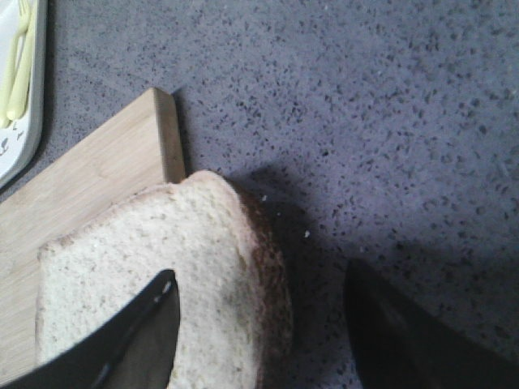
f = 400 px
- Is the gripper to the left or right of the cutting board seen at (132, 153) in the image?
= right
- What depth direction, closer to the camera or farther from it, takes the plate seen at (26, 139) to the bread?
= closer
- Going by the photo, to move the plate seen at (26, 139) to where the cutting board seen at (132, 153) is, would you go right or left?
= right
- Which way must the bread move to reach the plate seen at (26, 139), left or right?
= left
- vertically in the picture, does the bread go down or up to reach the plate seen at (26, 139)?
= up
